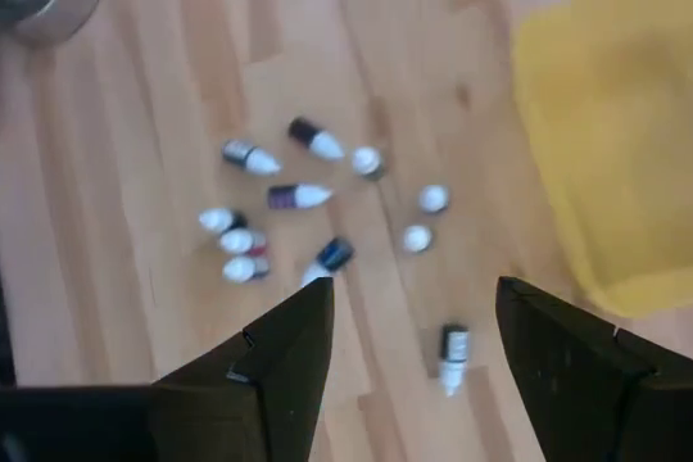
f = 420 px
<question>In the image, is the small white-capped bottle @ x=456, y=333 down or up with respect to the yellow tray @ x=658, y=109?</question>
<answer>down</answer>
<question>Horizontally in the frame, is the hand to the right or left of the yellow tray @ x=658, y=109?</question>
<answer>left</answer>
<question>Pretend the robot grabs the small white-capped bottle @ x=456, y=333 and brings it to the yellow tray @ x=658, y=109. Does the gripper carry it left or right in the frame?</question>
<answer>right</answer>
